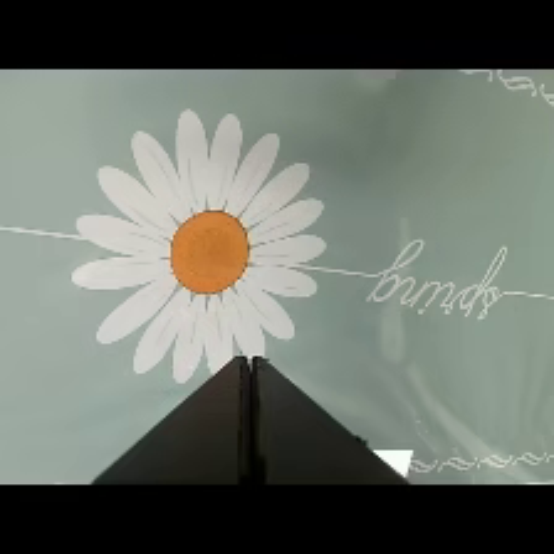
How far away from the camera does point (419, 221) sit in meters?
0.31

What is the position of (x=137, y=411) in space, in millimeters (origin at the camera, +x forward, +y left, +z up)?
(264, 54, -56)

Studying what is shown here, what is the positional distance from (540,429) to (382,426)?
0.456ft

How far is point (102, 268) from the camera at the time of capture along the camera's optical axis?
243mm

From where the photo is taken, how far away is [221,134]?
0.831 ft

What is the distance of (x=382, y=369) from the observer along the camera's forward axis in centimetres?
32.4

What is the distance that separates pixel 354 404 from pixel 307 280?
0.08 metres

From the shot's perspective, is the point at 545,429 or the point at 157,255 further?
the point at 545,429

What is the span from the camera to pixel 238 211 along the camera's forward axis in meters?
0.26

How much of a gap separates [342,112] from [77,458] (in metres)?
0.20

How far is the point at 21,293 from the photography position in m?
0.23

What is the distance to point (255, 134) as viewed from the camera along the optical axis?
260 millimetres

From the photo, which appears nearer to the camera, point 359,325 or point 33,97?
point 33,97

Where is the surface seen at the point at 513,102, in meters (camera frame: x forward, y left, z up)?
(0.324, -0.139, 0.100)

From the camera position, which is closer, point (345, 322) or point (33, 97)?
point (33, 97)

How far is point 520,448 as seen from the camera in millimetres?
395

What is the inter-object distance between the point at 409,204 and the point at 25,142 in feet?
0.61

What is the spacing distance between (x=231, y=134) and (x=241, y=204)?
1.19 inches

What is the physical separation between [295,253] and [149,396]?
0.09 metres

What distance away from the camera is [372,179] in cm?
29.3

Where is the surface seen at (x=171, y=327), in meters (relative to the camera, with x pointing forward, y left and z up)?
(0.262, 0.038, -0.018)
